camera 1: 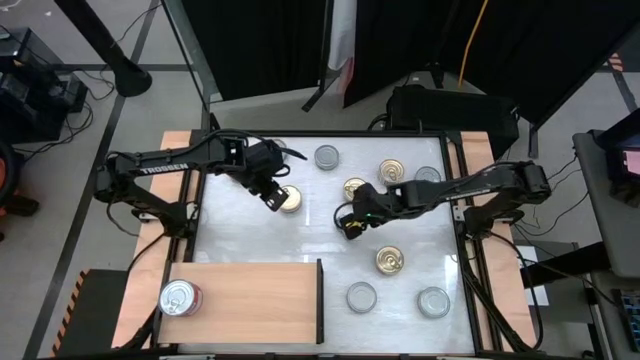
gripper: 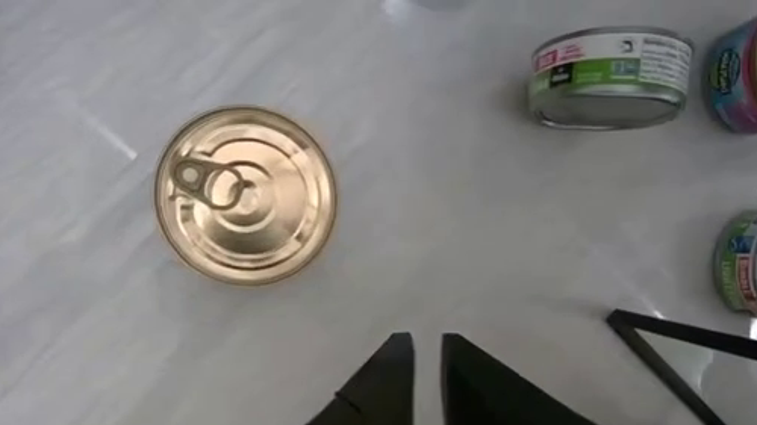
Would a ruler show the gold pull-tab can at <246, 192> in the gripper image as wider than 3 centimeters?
yes
